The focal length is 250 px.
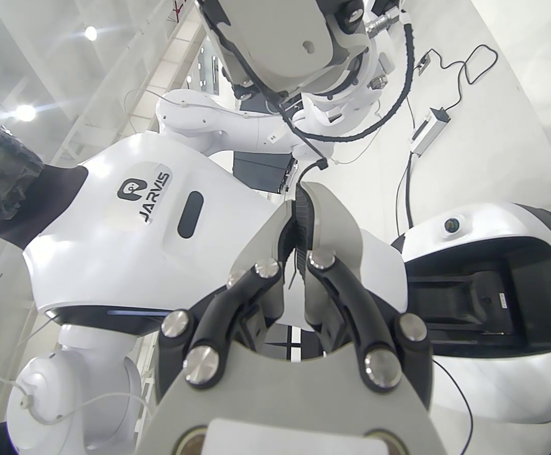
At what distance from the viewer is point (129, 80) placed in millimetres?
4750

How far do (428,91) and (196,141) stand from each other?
1630 millimetres

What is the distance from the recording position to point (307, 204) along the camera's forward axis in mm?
111

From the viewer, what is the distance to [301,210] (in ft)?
0.38

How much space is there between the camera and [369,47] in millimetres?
180

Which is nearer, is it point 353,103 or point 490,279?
point 353,103

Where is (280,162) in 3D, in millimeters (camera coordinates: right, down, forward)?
(154, -1143, 4265)

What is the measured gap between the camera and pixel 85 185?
32.4 centimetres

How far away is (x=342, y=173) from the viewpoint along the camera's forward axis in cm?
248.1

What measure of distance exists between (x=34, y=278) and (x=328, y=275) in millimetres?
395

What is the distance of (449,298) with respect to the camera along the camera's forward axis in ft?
2.37

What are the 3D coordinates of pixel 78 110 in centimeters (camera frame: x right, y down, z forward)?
(-317.7, -187.7, 376.2)

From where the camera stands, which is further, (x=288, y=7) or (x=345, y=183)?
(x=345, y=183)

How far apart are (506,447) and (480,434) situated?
0.09 m

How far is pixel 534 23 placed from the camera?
0.844 ft

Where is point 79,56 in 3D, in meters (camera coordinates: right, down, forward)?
(-3.069, -2.631, 3.475)

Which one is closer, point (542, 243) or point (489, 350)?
point (542, 243)

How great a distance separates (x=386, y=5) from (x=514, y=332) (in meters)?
2.49

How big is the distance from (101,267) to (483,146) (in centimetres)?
140.4

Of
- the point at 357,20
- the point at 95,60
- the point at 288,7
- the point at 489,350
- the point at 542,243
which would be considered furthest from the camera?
the point at 95,60

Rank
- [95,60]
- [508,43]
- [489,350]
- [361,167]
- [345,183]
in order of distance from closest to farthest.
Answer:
1. [508,43]
2. [489,350]
3. [361,167]
4. [345,183]
5. [95,60]

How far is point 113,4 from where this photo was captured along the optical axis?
3.75 metres

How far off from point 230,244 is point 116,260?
0.473ft
